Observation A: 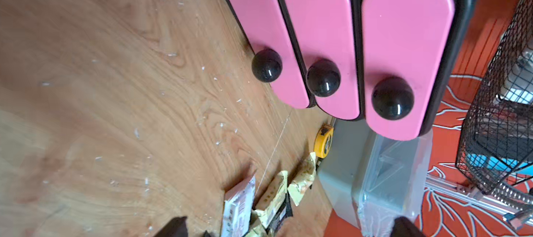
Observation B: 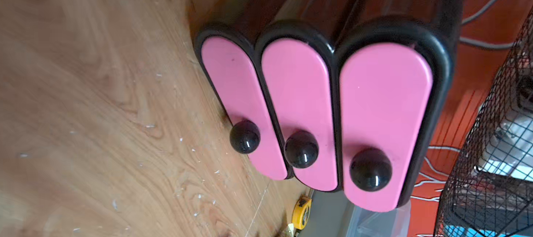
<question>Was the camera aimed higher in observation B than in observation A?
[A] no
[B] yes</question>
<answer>B</answer>
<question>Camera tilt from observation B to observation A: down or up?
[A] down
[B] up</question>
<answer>A</answer>
